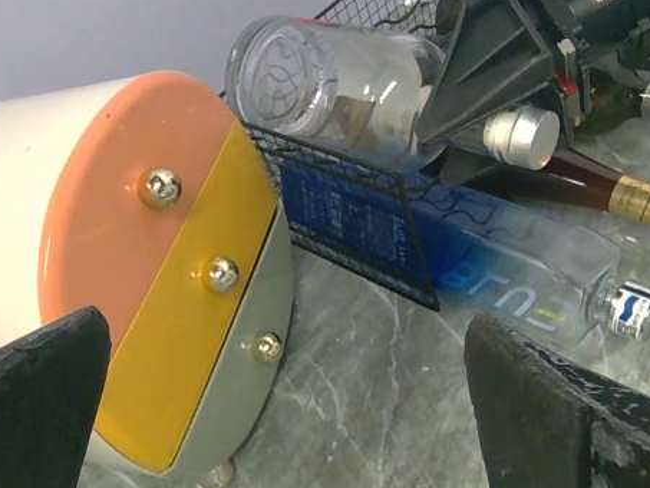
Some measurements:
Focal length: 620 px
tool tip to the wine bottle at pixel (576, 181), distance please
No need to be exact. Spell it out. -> Thirty-eight centimetres.
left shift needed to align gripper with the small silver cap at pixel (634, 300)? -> No.
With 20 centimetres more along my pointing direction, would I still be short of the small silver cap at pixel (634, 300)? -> No.
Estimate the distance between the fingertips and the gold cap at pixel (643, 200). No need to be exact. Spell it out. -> Thirty-eight centimetres.
